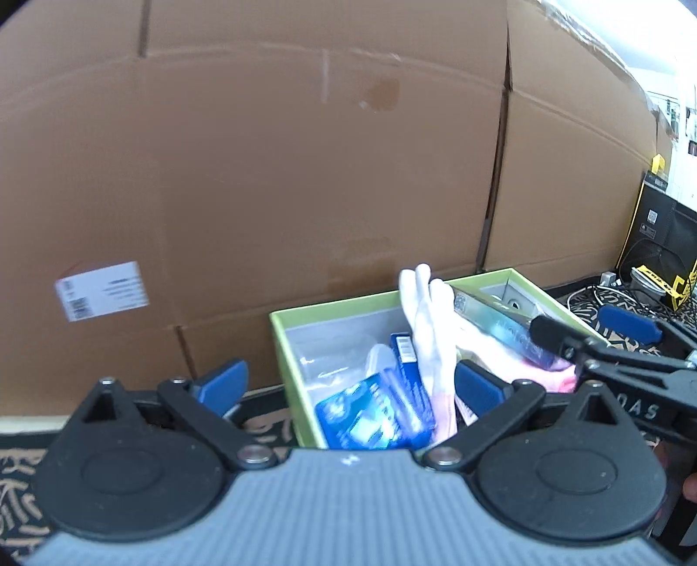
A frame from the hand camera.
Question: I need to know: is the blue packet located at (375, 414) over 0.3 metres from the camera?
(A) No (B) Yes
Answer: (A) No

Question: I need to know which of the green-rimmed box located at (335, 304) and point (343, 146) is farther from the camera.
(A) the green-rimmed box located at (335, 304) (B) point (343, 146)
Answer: (A) the green-rimmed box located at (335, 304)

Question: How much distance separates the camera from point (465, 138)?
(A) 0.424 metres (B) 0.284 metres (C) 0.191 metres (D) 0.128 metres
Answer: (B) 0.284 metres

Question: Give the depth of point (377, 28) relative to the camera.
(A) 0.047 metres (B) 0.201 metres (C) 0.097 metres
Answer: (B) 0.201 metres

